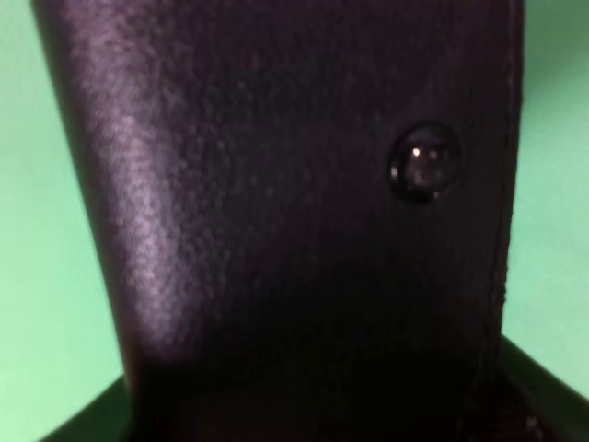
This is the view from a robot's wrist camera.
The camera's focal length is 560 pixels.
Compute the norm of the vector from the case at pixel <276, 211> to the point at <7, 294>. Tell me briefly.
Just about 11.2 inches.
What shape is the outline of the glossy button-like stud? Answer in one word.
Round
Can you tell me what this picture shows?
It is a close-up of a dark, leather-like item with a shiny stud near its right edge, in front of a plain pale green surface.
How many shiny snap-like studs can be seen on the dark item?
There is one shiny stud.
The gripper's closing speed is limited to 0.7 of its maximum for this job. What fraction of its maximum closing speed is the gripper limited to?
0.7 of its maximum
